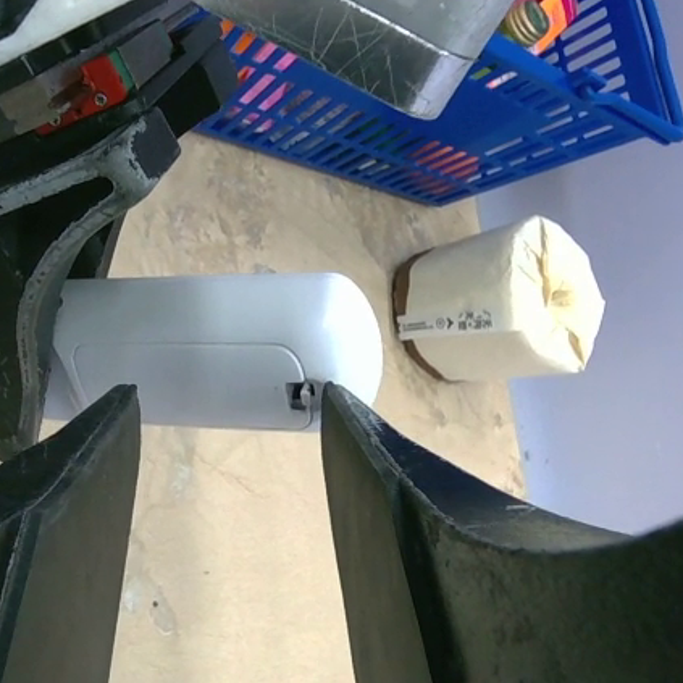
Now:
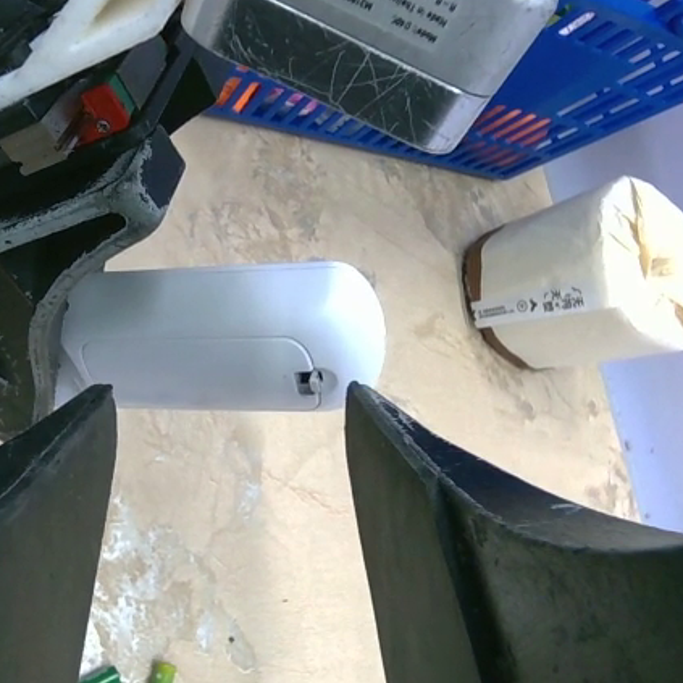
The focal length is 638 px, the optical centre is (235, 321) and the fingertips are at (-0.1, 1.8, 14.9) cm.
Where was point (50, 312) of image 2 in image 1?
[38, 293]
